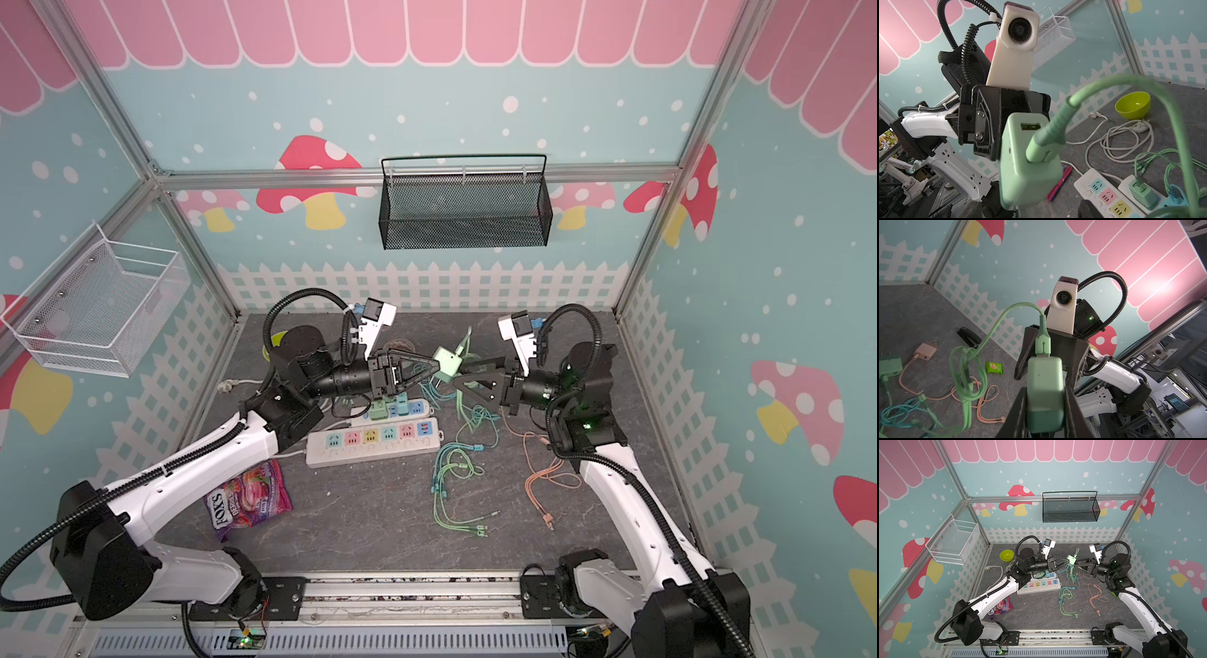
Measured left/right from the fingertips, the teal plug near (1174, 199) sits 0.25 meters right.
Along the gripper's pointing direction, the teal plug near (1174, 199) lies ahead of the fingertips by 0.15 meters.
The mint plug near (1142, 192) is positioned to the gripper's right.
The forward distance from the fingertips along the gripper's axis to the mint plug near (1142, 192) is 0.19 meters.
